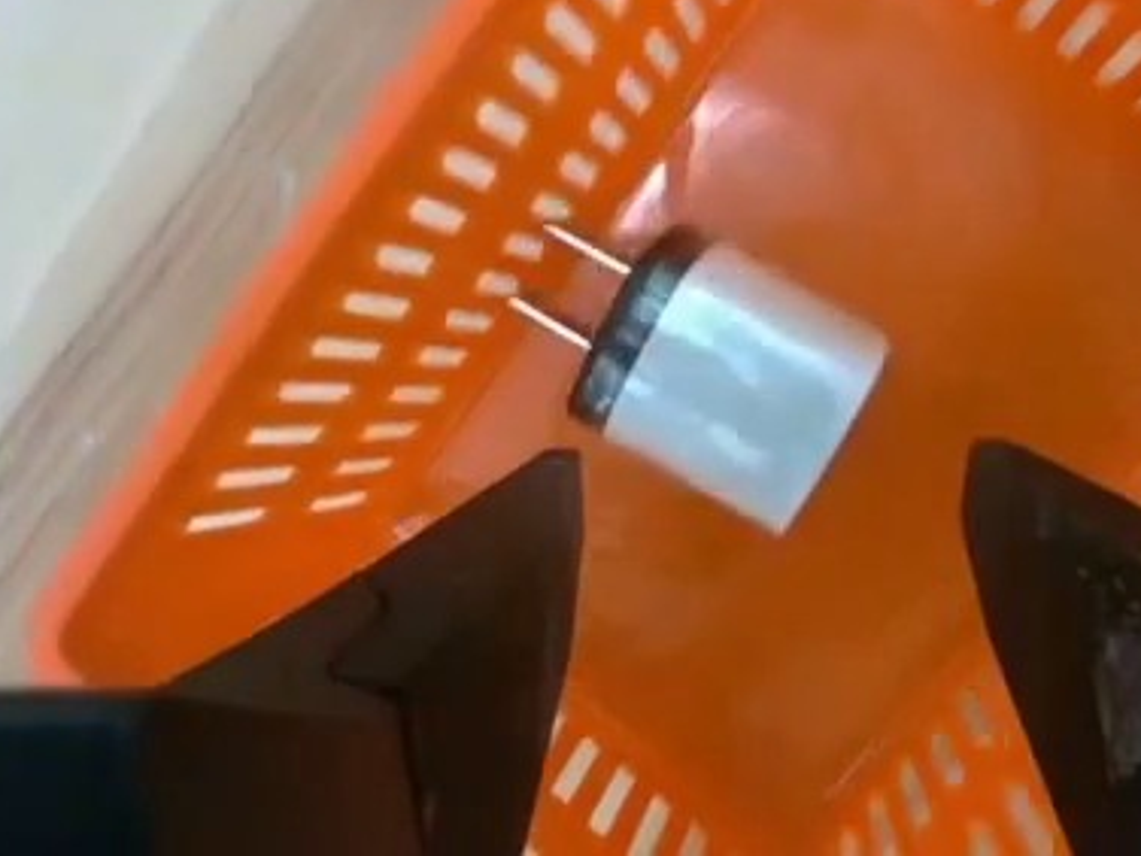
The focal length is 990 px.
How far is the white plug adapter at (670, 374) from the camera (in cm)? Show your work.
Real span ≈ 3.0 cm
Edges: (628, 449), (740, 254)
Span in pixels = √((740 - 628)² + (449 - 254)²) = 225 px
Depth = focal length · real span / span in pixels = 990 · 3.0 / 225 = 13.2 cm
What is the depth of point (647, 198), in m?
0.159
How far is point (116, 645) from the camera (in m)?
0.117
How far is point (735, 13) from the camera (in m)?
0.154
